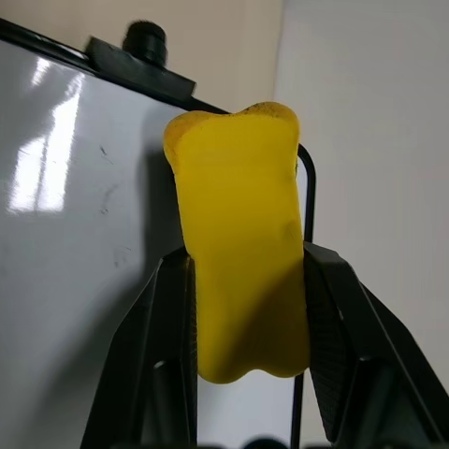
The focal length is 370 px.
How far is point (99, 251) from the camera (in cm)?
9.5
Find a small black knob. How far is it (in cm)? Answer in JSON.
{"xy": [145, 36], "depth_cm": 9.7}
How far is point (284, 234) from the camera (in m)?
0.09
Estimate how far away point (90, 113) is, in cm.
9.6
